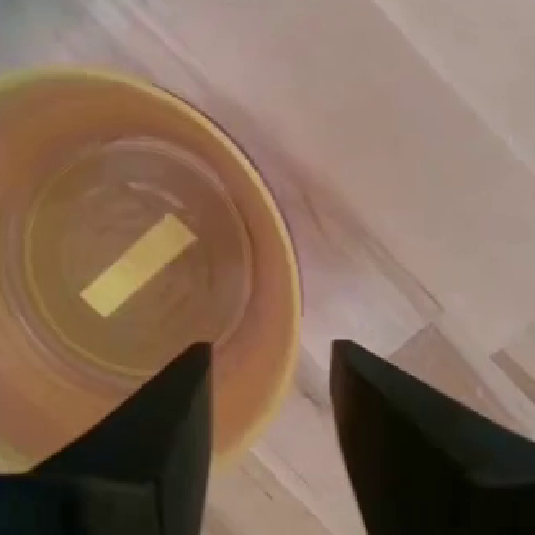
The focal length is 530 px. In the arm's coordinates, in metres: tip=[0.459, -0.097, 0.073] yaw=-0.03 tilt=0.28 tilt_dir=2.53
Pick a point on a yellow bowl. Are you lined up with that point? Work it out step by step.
Yellow bowl: pixel (84, 249)
Spot straight below the gripper: (309, 284)
Offset right in the image ≈ -0.076 m
Offset up in the image ≈ 0.011 m
Image right, in the arm's axes = (cos(yaw), sin(yaw)) = (cos(-0.03), sin(-0.03)) = (1.000, -0.030)
Image up, in the arm's axes = (-sin(yaw), cos(yaw)) = (0.030, 1.000)
Move = offset right × image right + offset up × image up = -0.076 × (1.000, -0.030) + 0.011 × (0.030, 1.000) = (-0.076, 0.013) m
New position = tip + move = (0.459, -0.097) + (-0.076, 0.013) = (0.383, -0.084) m
Length of the move = √((-0.076)² + 0.013²) = 0.077 m
Lined up (within 0.02 m)? 0.077 ≥ 0.02, so no
